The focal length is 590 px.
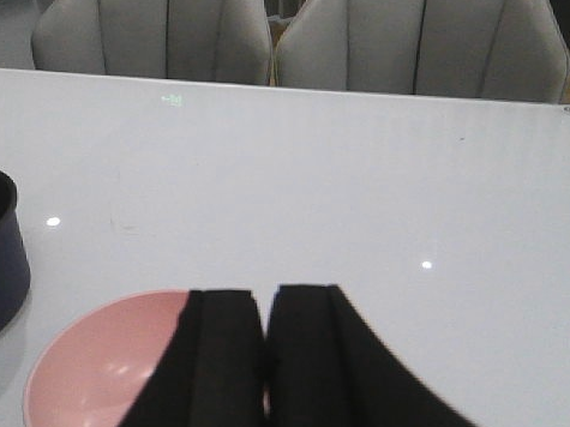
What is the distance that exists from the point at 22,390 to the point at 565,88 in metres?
0.888

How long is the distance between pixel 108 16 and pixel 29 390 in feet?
3.296

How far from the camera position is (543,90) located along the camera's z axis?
963mm

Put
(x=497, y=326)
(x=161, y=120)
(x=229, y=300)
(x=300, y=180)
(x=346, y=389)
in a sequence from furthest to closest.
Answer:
(x=161, y=120), (x=300, y=180), (x=497, y=326), (x=229, y=300), (x=346, y=389)

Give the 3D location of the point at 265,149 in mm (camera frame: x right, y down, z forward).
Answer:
(-23, -77, 706)

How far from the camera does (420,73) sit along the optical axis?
111.8cm

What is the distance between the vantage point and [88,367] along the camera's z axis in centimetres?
36.1

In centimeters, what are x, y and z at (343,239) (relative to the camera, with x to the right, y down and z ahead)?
(5.4, 2.3, 54.8)

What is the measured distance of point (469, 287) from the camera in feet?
1.614

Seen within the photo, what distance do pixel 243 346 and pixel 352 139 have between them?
0.645m

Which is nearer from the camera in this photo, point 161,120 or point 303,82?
point 161,120

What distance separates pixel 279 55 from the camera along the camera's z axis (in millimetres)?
1052

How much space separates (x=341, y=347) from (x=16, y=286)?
1.340 ft

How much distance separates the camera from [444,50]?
1081 mm

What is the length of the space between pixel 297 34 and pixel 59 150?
0.521 meters

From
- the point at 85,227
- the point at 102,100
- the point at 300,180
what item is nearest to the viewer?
the point at 85,227

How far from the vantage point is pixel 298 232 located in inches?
21.96

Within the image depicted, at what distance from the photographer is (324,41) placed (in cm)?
107.7

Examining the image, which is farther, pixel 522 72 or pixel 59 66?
pixel 59 66

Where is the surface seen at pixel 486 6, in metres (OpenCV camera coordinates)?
(0.347, -0.357, 1.025)

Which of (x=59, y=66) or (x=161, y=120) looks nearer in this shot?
(x=161, y=120)

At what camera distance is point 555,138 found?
72.3 cm

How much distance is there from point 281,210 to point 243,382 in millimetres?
502
